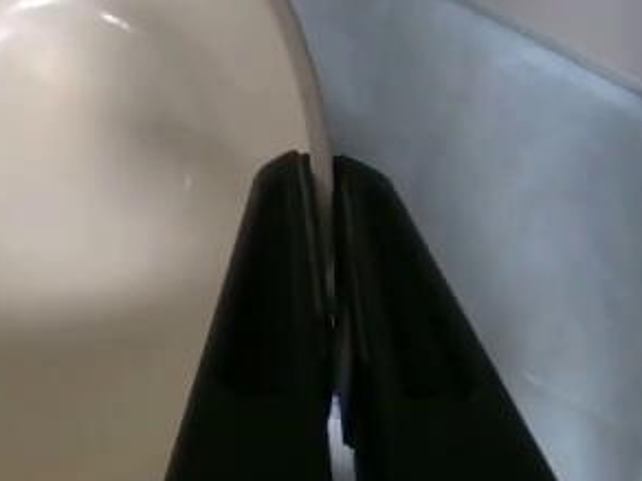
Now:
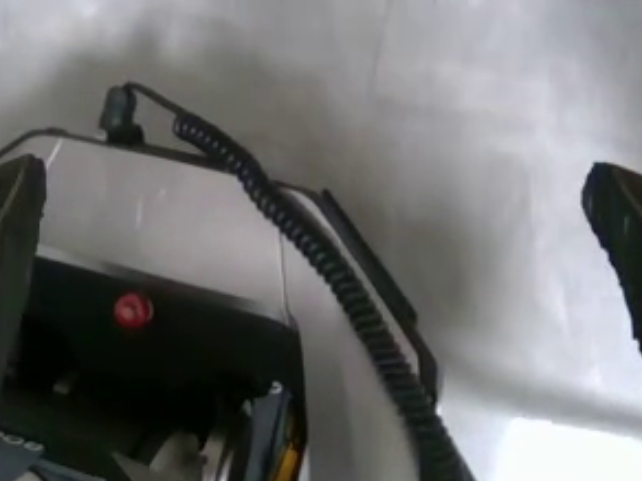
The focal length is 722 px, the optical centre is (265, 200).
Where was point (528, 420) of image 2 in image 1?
out of view
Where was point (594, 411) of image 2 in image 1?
out of view
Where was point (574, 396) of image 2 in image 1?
out of view
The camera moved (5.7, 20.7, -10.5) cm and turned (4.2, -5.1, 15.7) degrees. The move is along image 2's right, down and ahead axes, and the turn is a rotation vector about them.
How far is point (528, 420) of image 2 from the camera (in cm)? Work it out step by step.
Same point in image 1: out of view, so can't triangulate
Depth by eye ≈ 75.1 cm
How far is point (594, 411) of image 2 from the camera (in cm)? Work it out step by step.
Same point in image 1: out of view, so can't triangulate
Depth by eye ≈ 73.6 cm
